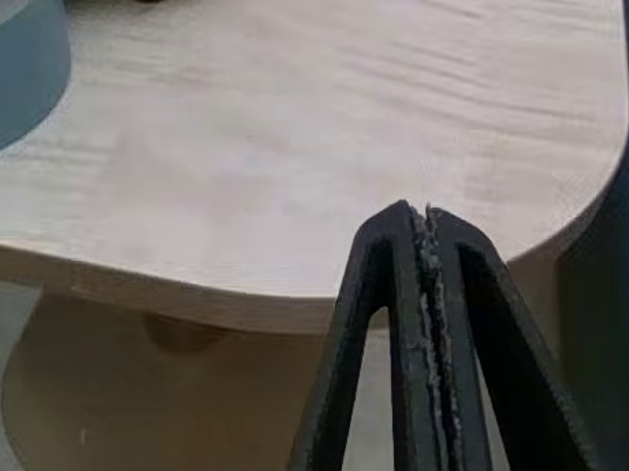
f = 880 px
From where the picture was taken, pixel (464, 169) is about 34.4cm away.
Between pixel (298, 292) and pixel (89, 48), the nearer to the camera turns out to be pixel (298, 292).
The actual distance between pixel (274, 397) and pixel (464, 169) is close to 78.9cm.
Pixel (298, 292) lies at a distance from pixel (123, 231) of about 6.5cm.
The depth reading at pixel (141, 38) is 38.1cm.
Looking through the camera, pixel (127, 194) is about 31.9cm away.
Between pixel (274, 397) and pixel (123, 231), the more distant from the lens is pixel (274, 397).
